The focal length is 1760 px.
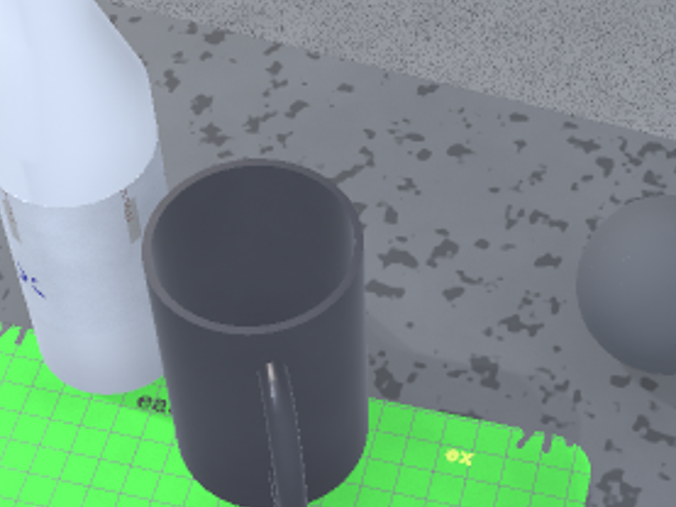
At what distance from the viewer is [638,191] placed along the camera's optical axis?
2.395 ft

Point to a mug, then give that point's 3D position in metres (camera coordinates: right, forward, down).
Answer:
(262, 274), at (-0.028, 0.644, 0.008)

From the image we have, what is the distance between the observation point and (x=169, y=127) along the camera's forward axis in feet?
2.49

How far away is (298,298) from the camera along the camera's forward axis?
25.69 inches

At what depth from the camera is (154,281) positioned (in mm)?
566

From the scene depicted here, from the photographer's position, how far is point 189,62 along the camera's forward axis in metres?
0.78

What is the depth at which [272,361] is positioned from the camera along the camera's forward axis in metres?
0.57

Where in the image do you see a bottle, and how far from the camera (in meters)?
(64, 130), 0.559 meters

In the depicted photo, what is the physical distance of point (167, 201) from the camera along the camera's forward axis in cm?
58.7
